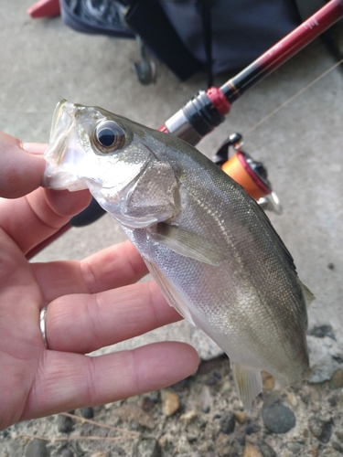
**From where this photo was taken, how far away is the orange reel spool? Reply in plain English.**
The distance between the lens and the orange reel spool is 50.6 cm.

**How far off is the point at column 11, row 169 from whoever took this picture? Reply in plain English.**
Judging by eye, the point at column 11, row 169 is 42.7 cm from the camera.

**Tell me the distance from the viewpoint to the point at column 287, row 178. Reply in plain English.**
The picture puts the point at column 287, row 178 at a depth of 64.0 cm.

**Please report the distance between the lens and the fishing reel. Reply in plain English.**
Looking through the camera, the fishing reel is about 50.5 cm away.

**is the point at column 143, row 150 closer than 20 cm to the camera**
no

